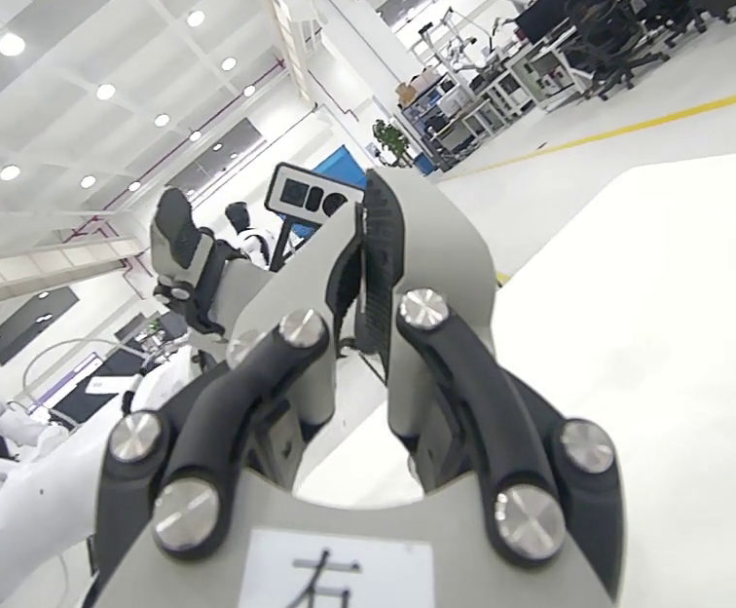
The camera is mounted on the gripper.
Which of the spot at column 110, row 524 and the spot at column 313, row 78 is at the greater distance from the camera? Return JSON.
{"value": "spot at column 313, row 78"}
Find the distance between the spot at column 74, row 210 and the camera. I need it in metres. Return JSON.
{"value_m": 5.41}
What's farther from the viewpoint: the spot at column 517, row 239 or the spot at column 107, row 136? Return JSON.
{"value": "spot at column 107, row 136"}
When you look at this picture and think about how far things are from the camera, which would you say is nearer, the spot at column 648, row 413 or the spot at column 528, row 462? Return JSON.
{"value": "spot at column 528, row 462"}
